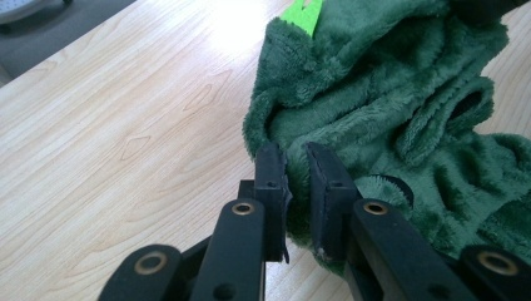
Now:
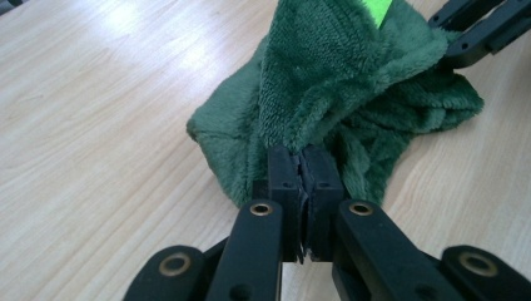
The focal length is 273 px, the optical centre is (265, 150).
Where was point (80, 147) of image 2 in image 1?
[197, 209]
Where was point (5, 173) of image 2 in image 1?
[127, 228]
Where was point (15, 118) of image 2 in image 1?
[127, 161]
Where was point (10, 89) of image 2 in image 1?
[117, 123]
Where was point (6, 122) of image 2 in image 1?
[119, 164]
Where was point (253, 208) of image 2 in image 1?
on the gripper
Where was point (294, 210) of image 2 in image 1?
on the gripper
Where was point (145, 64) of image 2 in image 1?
hidden
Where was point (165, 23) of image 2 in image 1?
hidden
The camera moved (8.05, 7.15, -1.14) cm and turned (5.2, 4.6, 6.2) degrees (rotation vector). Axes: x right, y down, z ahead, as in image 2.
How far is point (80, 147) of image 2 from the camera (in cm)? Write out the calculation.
Same point in image 1: (197, 209)
Lens distortion: small
With the camera's turn undone = (197, 209) rotated by (-5.2, -4.6, -6.2) degrees = (180, 246)
Disparity in x = 180 - 80 = 100 px
Pixels from centre = 180 - 265 = -85 px
Depth = (focal length × move right - pixels from centre × move ahead) / disparity = (273 × 8.05 - (-85) × (-1.14)) / 100 = (2197.65 - 96.9) / 100 = 2100.75 / 100 = 21.0 cm
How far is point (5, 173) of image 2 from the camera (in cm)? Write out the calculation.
Same point in image 1: (127, 228)
Lens distortion: small
With the camera's turn undone = (127, 228) rotated by (-5.2, -4.6, -6.2) degrees = (104, 277)
Disparity in y = 277 - 173 = 104 px
Pixels from centre = 277 - 150 = 127 px
Depth = (focal length × move down - pixels from centre × move ahead) / disparity = (273 × 7.15 - 127 × (-1.14)) / 104 = (1951.95 - (-144.78)) / 104 = 2096.73 / 104 = 20.2 cm
